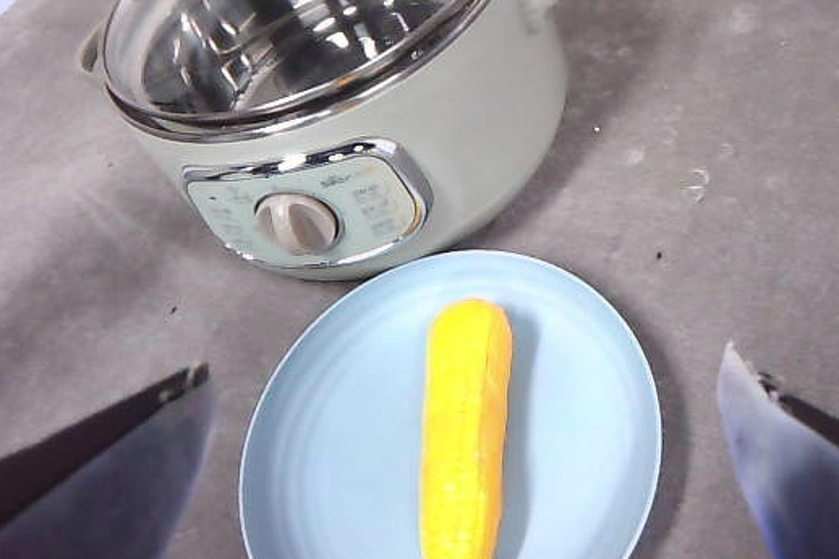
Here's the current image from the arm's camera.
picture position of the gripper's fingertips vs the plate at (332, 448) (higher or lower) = Higher.
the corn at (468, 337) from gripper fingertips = 210 millimetres.
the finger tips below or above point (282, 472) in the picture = Above.
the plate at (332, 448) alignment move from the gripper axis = Left: 70 millimetres, then down: 157 millimetres.
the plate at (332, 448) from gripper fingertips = 256 millimetres.
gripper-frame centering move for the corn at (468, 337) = Left: 1 millimetre, then down: 93 millimetres.
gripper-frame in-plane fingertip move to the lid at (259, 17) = Move 140 millimetres left and 36 millimetres up.
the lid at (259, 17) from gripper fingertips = 415 millimetres.
